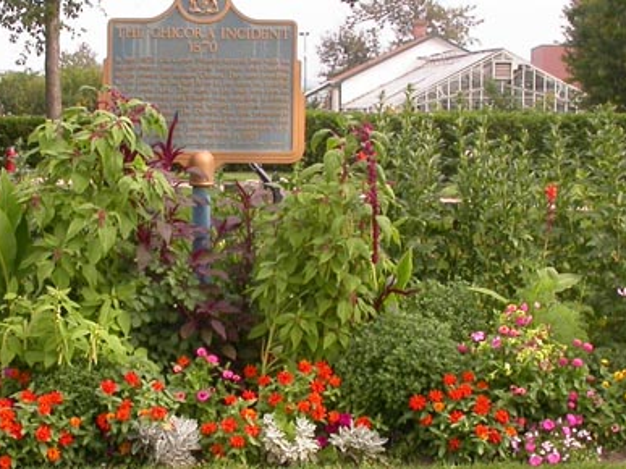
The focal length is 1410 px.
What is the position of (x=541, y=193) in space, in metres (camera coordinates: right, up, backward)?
(1.14, 0.21, -7.21)

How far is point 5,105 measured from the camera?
7267cm

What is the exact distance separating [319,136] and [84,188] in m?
1.23

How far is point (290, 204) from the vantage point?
6.26m

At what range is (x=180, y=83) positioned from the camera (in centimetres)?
782

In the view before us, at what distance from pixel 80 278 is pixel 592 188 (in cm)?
267

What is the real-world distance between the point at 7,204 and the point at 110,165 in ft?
2.19

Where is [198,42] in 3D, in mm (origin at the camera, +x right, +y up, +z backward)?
(-637, 1066, -7811)

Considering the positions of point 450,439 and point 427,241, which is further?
point 427,241

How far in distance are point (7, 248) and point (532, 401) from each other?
7.80ft

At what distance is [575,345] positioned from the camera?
6402mm

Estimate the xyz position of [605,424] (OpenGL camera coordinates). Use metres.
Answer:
(1.24, -0.81, -6.13)

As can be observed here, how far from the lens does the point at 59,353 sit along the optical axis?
5.87 m

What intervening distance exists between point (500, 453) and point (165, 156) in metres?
2.08

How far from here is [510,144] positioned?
304 inches

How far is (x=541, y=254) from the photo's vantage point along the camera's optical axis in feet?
23.1

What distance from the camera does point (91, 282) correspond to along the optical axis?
6073 millimetres

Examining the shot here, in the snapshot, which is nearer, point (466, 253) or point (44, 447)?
point (44, 447)

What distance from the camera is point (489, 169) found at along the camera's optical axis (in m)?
7.13

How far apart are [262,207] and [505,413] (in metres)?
1.56
